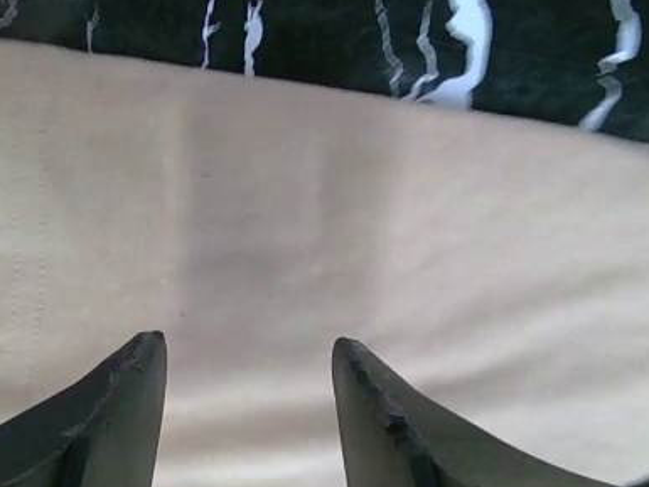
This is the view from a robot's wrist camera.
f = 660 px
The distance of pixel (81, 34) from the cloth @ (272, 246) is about 71mm.
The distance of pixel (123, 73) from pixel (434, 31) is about 76mm.
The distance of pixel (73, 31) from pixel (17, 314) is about 77mm.
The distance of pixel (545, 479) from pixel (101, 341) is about 135mm.
